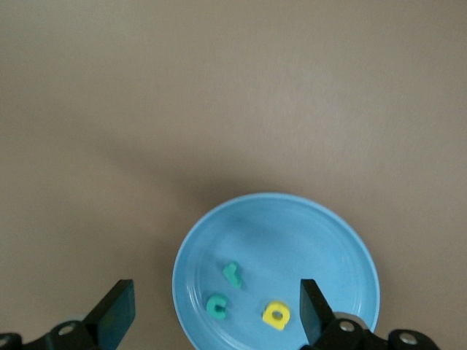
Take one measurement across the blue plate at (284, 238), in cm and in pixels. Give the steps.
Real size ≈ 19.1 cm
Edge pixels: (174, 271), (376, 271)
Size in the image = 376 − 174 = 202 px
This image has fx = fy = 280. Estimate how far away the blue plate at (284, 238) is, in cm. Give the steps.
Depth = focal length × real size / size in the image = 280 × 19.1 / 202 = 26.5 cm
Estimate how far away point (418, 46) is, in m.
0.250
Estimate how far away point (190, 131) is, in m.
0.292
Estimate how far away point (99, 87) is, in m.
0.303
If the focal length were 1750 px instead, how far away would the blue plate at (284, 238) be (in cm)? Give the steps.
Depth = focal length × real size / size in the image = 1750 × 19.1 / 202 = 165.5 cm
